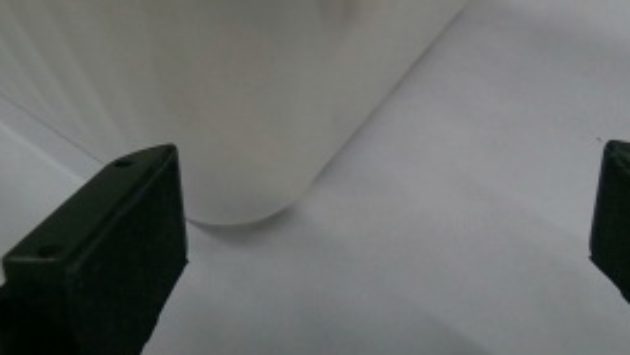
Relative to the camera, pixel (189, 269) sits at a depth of 13 centimeters.
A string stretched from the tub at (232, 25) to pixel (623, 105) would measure 15 centimeters.
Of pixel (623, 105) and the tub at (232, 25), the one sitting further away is pixel (623, 105).
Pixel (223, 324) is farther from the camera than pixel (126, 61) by 4 centimeters.
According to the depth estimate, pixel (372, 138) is 16 centimeters from the camera.
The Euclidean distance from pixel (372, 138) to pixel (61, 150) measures 9 centimeters.
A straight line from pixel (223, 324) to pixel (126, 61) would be 7 centimeters long.
